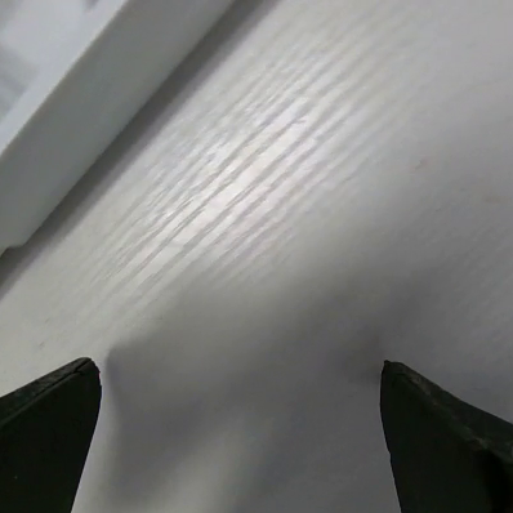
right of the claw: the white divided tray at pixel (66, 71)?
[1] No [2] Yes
[1] No
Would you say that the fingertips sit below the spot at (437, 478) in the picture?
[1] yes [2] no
[2] no
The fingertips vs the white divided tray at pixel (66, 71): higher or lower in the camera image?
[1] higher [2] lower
[2] lower
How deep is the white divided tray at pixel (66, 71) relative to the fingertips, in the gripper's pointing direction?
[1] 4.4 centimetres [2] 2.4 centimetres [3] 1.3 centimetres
[2] 2.4 centimetres
